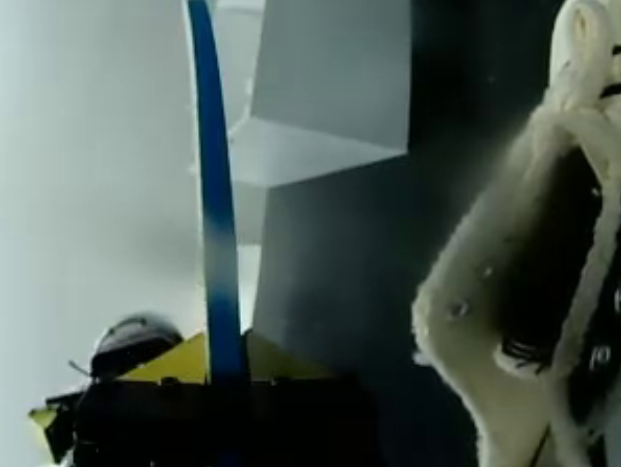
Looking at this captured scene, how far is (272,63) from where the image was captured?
31.7 cm

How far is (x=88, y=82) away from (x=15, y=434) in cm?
137.3

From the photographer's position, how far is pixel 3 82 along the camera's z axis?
1.247 m

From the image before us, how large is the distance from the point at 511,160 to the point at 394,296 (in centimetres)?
22.2

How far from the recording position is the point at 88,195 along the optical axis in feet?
4.523

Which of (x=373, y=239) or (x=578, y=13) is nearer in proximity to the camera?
(x=578, y=13)

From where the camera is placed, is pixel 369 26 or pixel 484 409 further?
pixel 369 26

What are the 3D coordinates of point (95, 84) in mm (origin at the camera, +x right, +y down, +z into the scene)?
(-755, -521, 1371)

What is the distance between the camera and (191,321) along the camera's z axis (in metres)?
1.489

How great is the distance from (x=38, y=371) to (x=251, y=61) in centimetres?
133.3

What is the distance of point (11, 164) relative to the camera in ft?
4.184

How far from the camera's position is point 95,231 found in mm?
1390

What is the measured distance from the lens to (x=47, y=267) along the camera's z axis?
133.2cm

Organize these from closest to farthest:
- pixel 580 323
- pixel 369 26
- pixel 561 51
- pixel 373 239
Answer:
pixel 580 323 < pixel 561 51 < pixel 369 26 < pixel 373 239

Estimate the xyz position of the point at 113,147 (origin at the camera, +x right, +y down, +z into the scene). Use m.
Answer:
(-0.676, -0.291, 1.405)

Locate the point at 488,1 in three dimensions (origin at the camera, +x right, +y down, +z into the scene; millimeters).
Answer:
(138, -161, 274)

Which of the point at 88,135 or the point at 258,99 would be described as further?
the point at 88,135

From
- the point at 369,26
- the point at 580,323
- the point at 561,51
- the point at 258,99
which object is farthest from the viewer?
the point at 369,26

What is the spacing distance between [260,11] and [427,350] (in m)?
0.667

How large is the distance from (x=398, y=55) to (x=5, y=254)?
4.832ft

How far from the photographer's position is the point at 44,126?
131.3 centimetres

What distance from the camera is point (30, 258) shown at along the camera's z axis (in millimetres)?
1310

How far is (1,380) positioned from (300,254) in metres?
1.402
